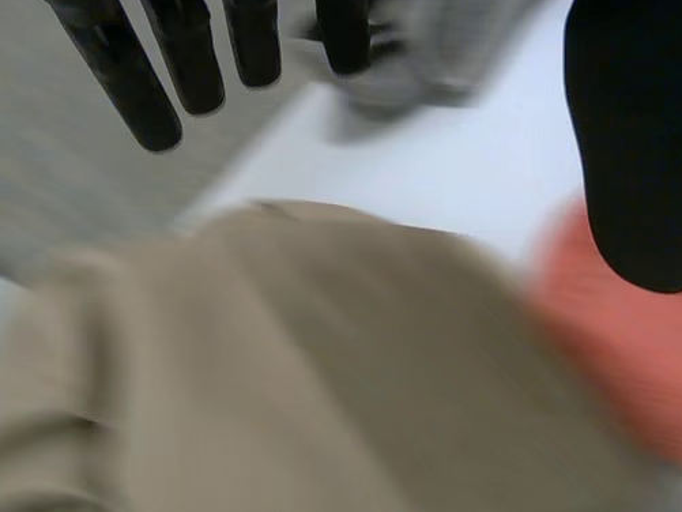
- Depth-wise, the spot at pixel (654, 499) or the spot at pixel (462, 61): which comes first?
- The spot at pixel (654, 499)
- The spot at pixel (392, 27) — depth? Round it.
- 43 centimeters
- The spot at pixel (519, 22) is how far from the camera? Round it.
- 40 centimeters
